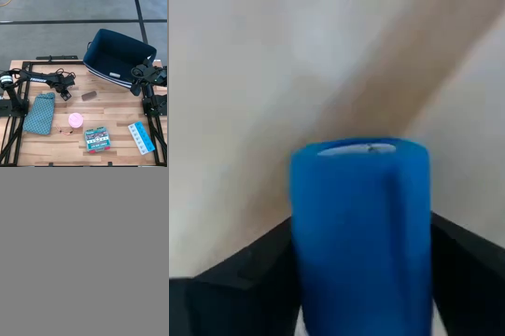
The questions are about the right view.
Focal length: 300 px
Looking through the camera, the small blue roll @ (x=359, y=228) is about eight centimetres away.
